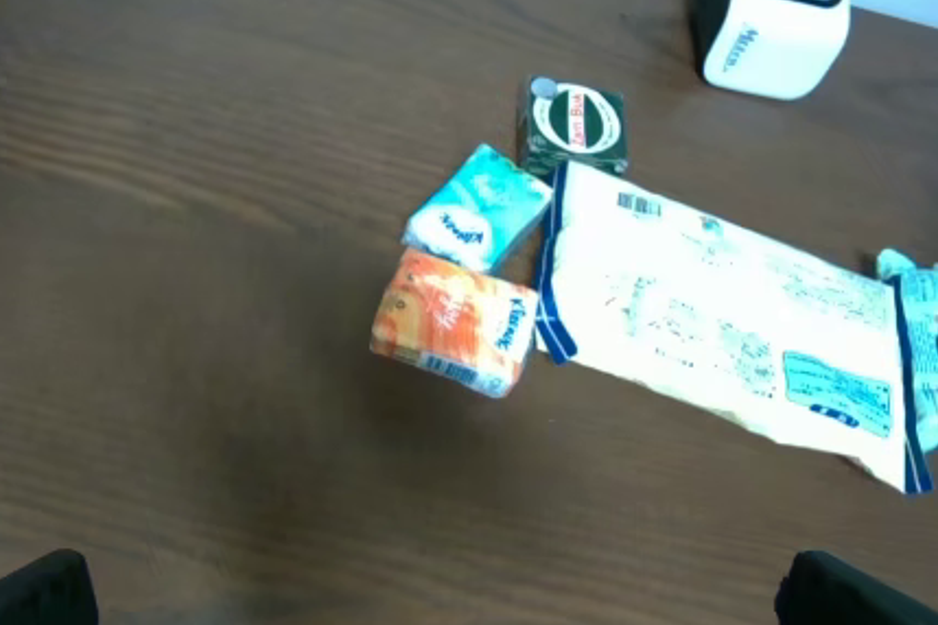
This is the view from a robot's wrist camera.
At full length, the orange box at column 453, row 322 measures close to 7 centimetres.
The breadth of the orange box at column 453, row 322 is about 5 centimetres.
The teal packet at column 473, row 221 has a width of 5 centimetres.
